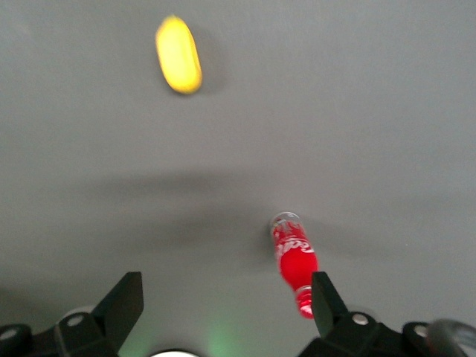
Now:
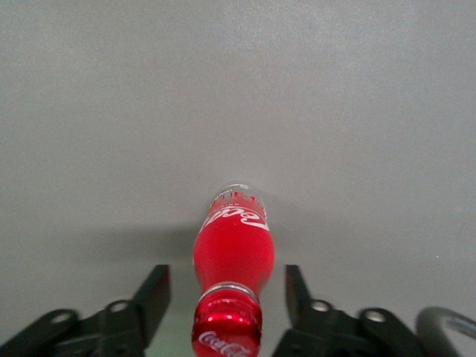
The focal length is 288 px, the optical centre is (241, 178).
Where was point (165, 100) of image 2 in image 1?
[236, 166]
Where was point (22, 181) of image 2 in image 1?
[148, 218]
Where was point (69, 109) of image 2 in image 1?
[176, 175]
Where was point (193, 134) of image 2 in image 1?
[254, 185]
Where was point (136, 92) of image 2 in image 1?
[218, 162]
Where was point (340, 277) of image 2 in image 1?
[345, 260]
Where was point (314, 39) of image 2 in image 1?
[330, 123]
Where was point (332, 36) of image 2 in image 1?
[341, 121]
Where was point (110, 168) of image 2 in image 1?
[202, 207]
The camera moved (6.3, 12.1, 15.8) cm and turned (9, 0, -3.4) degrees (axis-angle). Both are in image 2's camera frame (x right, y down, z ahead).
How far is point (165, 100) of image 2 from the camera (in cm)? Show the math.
In image 1: (236, 166)
Lens distortion: small
With the camera's turn undone = (236, 166) rotated by (-9, 0, 3.4) degrees = (235, 211)
Disparity in y = 211 - 100 = 111 px
Pixels from centre = 211 - 178 = 33 px
Depth = (focal length * move down - pixels from centre * move ahead) / disparity = (288 * 12.1 - 33 * 15.8) / 111 = (3484.8 - 521.4) / 111 = 2963.4 / 111 = 26.7 cm
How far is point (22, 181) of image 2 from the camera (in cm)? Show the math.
In image 1: (148, 218)
Lens distortion: small
With the camera's turn undone = (148, 218) rotated by (-9, 0, 3.4) degrees = (141, 260)
Disparity in x = 141 - 22 = 119 px
Pixels from centre = 141 - 241 = -100 px
Depth = (focal length * move right - pixels from centre * move ahead) / disparity = (288 * 6.3 - (-100) * 15.8) / 119 = (1814.4 - (-1580)) / 119 = 3394.4 / 119 = 28.5 cm
